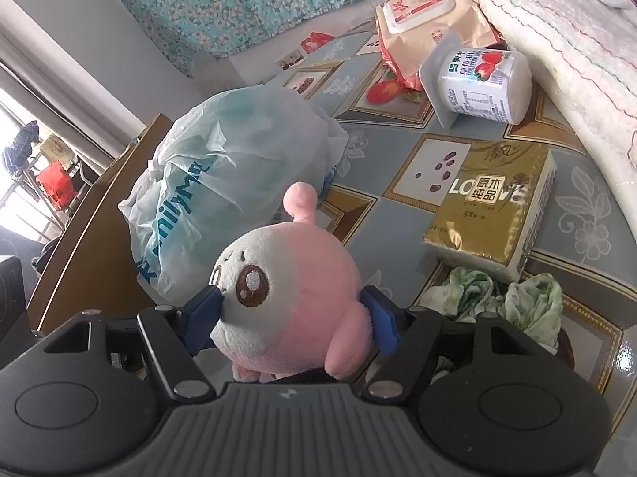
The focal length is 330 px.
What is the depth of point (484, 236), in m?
0.133
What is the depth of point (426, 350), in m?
0.068
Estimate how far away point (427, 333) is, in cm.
7.6
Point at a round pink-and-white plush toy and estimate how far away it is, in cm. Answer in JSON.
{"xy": [297, 299], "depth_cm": 12.1}
